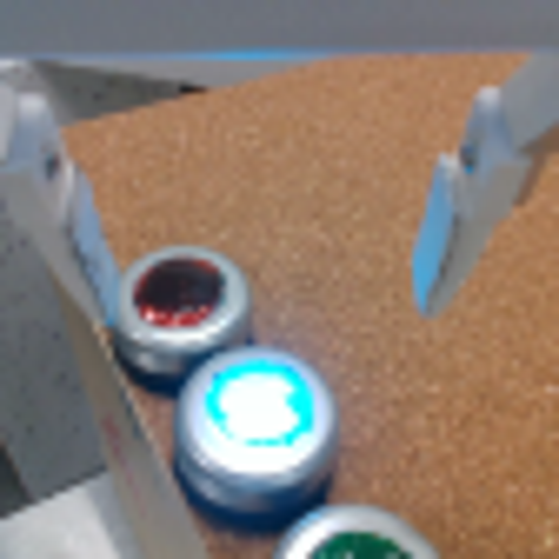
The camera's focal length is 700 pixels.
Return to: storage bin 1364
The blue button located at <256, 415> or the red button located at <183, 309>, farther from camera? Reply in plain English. When the blue button located at <256, 415> and the red button located at <183, 309> are compared by camera distance, the farther is the red button.
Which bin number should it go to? Bin 1364
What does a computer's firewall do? Filters network traffic
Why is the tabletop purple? It's brown, not purple.
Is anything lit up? Yes, one of the round objects is glowing brightly.
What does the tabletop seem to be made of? It looks like cork or particle board.
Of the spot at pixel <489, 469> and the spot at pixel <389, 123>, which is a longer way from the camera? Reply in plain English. In this photo, of the spot at pixel <489, 469> and the spot at pixel <389, 123>, the more distant one is the spot at pixel <389, 123>.
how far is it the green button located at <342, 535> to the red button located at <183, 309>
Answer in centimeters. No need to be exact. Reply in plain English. The red button located at <183, 309> lies at a distance from the green button located at <342, 535> of about 13 cm.
